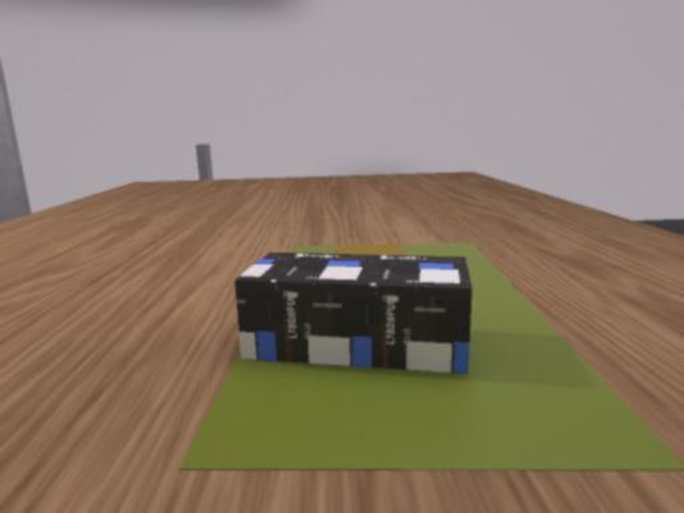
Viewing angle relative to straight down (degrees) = 75
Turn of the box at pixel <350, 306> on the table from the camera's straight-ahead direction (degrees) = 79
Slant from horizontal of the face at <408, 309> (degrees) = 90
